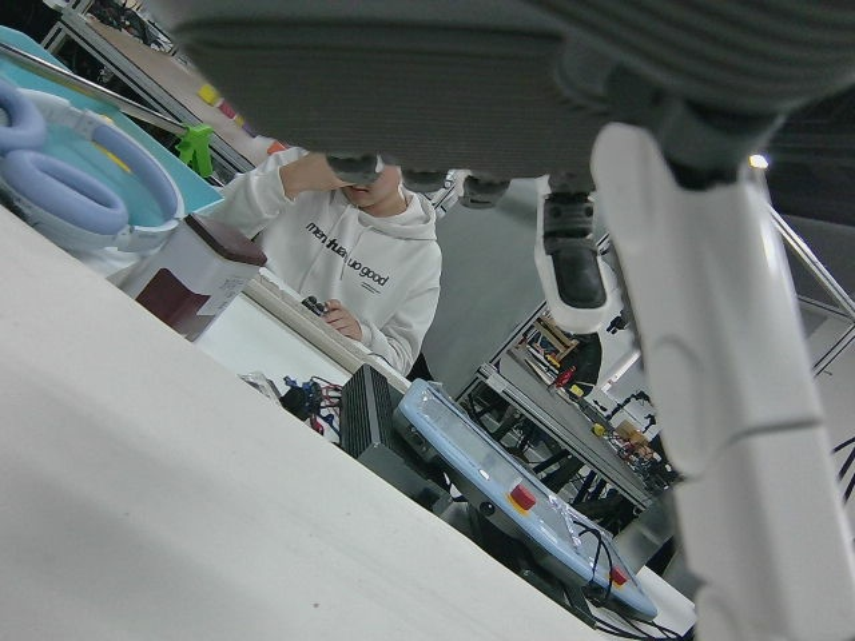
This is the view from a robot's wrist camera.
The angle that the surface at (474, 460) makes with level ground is 2 deg.
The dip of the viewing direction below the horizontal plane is 7 deg.
